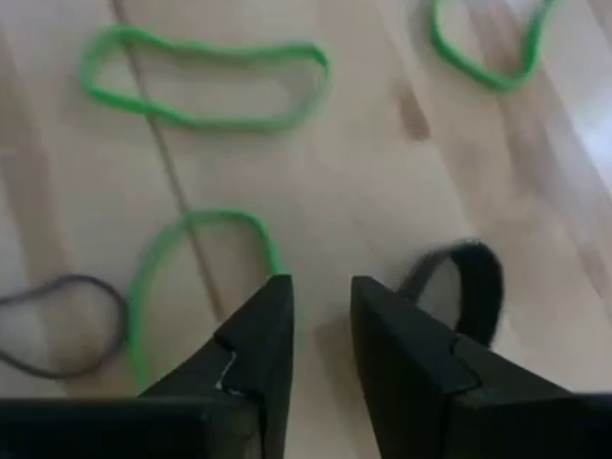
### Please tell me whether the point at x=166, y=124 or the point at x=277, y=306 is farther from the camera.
point at x=166, y=124

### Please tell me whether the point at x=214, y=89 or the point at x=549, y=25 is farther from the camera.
point at x=549, y=25

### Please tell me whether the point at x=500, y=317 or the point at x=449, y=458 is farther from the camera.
point at x=500, y=317

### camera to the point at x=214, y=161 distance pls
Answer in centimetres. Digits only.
14.5

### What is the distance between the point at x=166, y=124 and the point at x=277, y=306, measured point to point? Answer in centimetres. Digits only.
8.3

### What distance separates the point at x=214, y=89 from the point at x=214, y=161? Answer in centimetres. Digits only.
2.4

